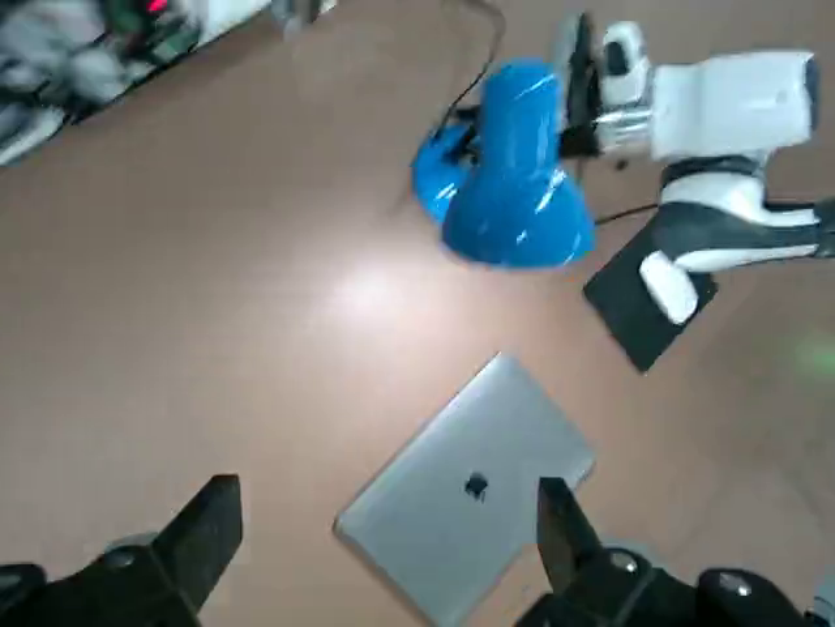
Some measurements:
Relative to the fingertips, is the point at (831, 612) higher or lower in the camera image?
lower
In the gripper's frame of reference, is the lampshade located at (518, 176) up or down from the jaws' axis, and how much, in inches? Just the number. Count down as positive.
-4.9
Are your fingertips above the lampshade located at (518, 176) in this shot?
no
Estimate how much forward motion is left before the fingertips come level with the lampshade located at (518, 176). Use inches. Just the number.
8.2
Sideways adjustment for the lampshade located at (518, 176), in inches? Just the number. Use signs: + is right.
+2.8
